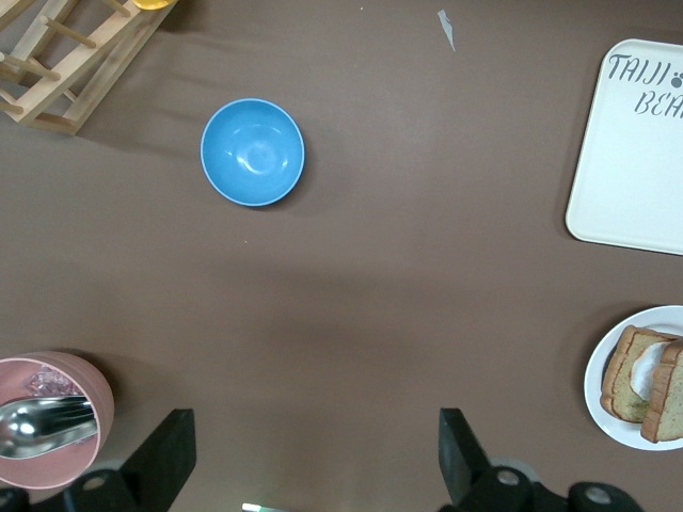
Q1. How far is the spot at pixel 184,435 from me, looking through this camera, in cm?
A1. About 14.1 cm from the camera.

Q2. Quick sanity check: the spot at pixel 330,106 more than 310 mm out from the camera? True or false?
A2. true

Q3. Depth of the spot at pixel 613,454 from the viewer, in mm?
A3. Its depth is about 634 mm.

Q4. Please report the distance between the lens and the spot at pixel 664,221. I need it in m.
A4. Somewhere near 0.568 m.

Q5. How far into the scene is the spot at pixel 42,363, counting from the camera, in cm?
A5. Depth: 56.0 cm.

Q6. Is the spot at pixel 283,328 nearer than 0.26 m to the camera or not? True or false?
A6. false

